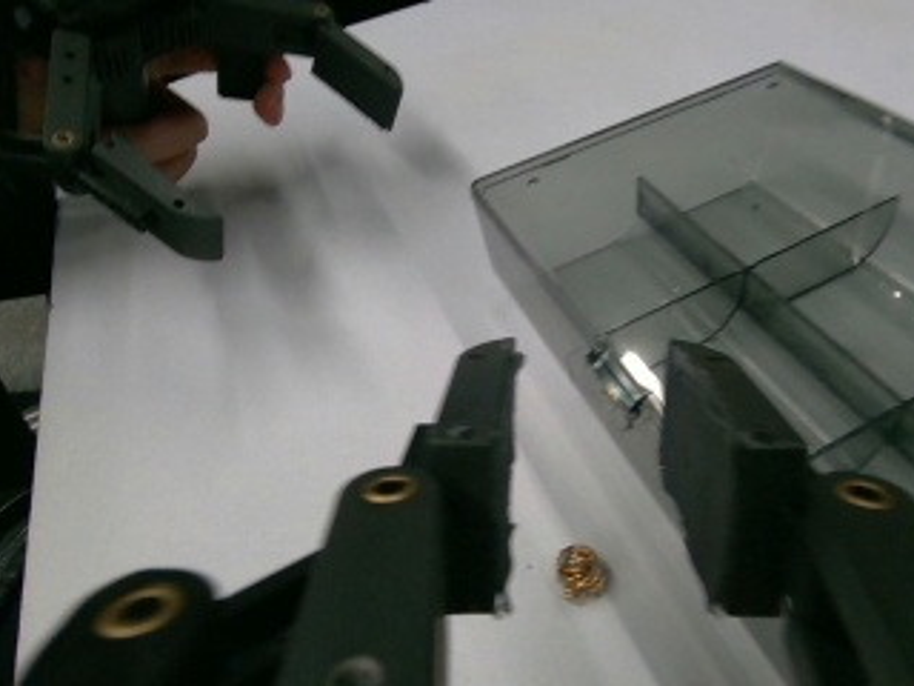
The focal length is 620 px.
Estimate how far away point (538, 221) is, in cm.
21.6
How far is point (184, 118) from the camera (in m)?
0.25
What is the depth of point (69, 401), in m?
0.23
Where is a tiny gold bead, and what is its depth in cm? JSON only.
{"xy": [581, 567], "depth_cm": 15.1}
